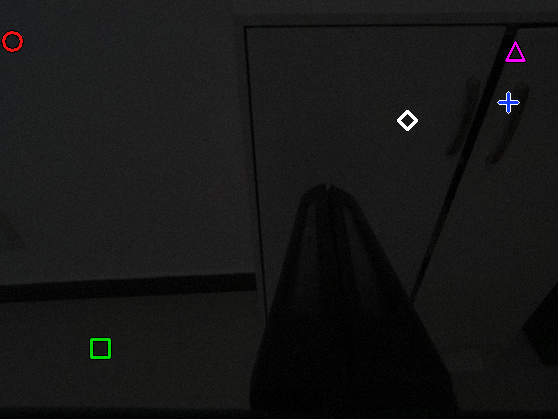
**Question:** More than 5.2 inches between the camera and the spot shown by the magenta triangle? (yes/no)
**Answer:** yes

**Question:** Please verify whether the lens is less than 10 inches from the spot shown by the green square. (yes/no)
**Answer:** no

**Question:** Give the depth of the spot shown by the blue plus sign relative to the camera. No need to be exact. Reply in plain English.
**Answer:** About 14 inches from the camera.

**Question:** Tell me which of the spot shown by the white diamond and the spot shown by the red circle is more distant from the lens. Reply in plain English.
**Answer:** The spot shown by the red circle is more distant.

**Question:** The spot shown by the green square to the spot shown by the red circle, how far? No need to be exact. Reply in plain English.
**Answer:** ~24 inches

